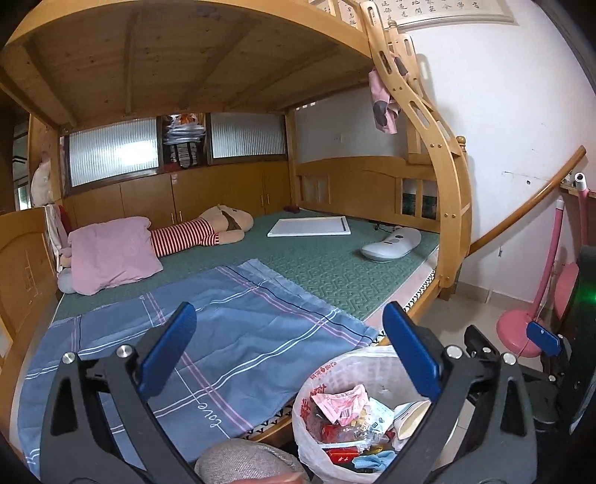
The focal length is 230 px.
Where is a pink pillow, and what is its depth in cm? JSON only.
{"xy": [108, 253], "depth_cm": 85.3}
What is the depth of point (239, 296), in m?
0.738
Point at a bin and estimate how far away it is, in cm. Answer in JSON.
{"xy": [335, 372], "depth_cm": 38.7}
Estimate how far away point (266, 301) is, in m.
0.701
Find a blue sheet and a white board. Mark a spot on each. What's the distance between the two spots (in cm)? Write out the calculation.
Blue sheet: pixel (224, 335), depth ≈ 54.9 cm
White board: pixel (309, 227), depth ≈ 148.0 cm
Gap across the image ≈ 44.8 cm
Depth gap = 148.0 − 54.9 = 93.1 cm
Straight-line distance = √(gap across the image² + depth gap²) = √(44.8² + 93.1²) = 103.3 cm
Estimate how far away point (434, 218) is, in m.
1.143
